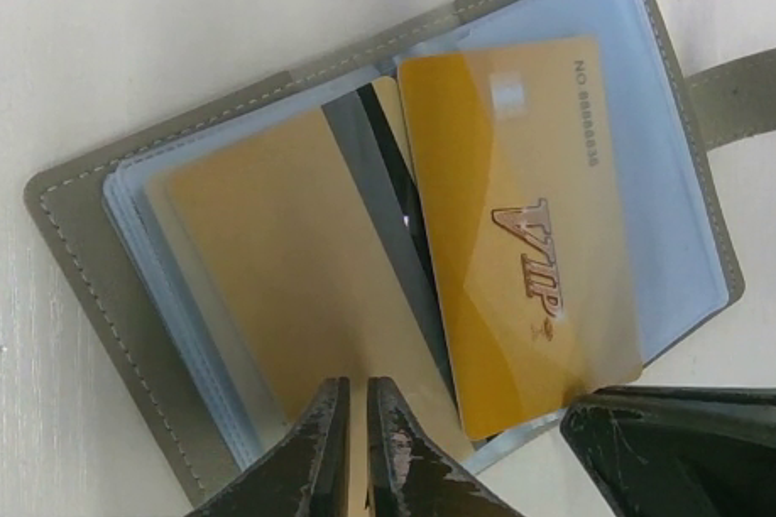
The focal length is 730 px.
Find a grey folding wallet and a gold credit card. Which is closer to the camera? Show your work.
Grey folding wallet: at (80, 257), depth ≈ 13.6 cm
Gold credit card: at (518, 250), depth ≈ 16.6 cm
Compare the depths: 13.6 < 16.6
Answer: grey folding wallet
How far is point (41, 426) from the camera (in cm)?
13.8
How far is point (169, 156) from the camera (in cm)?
13.7
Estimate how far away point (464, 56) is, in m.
0.16
